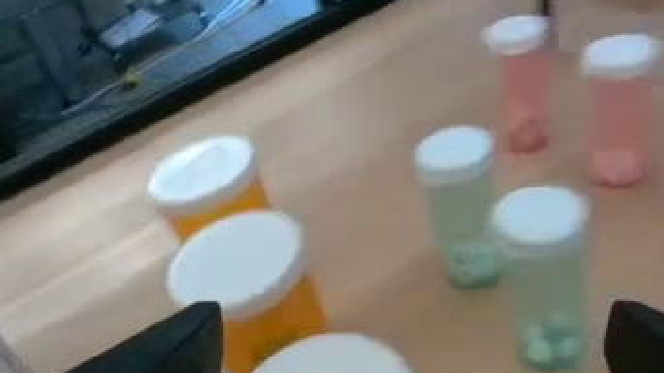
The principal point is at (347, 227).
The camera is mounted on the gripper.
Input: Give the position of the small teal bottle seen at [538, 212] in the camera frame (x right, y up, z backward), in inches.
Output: 2.2, 0.2, -7.3
